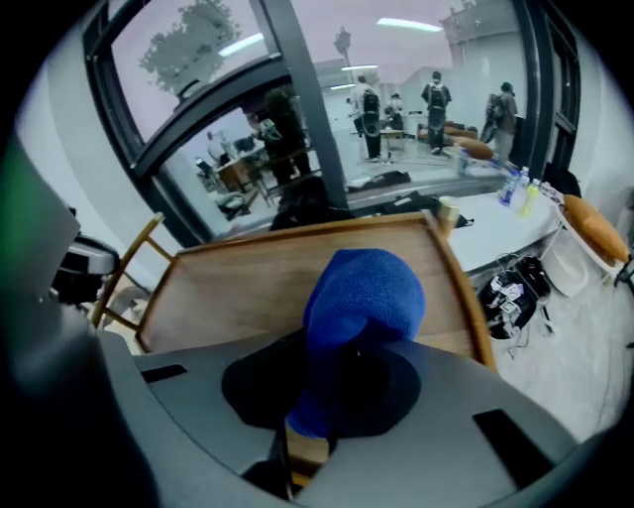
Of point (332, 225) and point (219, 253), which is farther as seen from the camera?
point (219, 253)

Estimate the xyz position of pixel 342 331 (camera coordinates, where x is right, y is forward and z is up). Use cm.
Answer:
(1.1, 7.7, -4.4)

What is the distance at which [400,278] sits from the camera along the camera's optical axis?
82mm

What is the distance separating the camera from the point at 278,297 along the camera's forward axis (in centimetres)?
18.5

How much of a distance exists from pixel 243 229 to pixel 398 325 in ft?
3.30

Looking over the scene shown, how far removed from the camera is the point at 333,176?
20.61 inches

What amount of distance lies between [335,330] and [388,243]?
14.5 centimetres

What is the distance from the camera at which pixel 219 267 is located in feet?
0.86

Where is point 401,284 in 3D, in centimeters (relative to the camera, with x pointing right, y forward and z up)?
(4.6, 8.0, -1.8)

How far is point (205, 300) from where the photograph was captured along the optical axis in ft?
0.72

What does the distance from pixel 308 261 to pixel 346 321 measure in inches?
5.39

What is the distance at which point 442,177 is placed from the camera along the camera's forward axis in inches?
28.88

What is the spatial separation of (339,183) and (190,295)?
0.57 metres

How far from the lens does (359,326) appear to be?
0.248ft

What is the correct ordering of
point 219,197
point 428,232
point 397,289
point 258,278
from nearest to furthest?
point 397,289 → point 428,232 → point 258,278 → point 219,197

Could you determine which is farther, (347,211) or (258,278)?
(347,211)

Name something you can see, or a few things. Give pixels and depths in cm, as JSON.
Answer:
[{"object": "cloth", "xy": [362, 293], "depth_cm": 7.7}]

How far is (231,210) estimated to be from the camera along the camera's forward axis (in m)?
1.29
